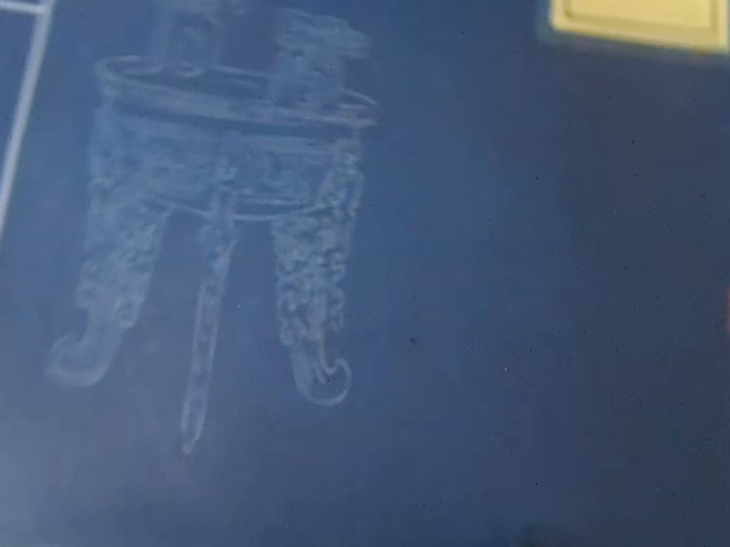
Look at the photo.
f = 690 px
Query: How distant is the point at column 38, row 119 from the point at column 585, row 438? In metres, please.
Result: Approximately 0.092 metres.
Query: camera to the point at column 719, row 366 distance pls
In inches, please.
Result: Roughly 4.2 inches.
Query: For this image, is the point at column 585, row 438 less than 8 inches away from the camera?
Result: Yes
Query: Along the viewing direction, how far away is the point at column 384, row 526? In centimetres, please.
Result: Looks like 10.2 centimetres.
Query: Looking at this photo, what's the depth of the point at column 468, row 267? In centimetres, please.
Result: Around 10.3 centimetres.
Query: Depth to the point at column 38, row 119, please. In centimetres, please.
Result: That's 10.3 centimetres.
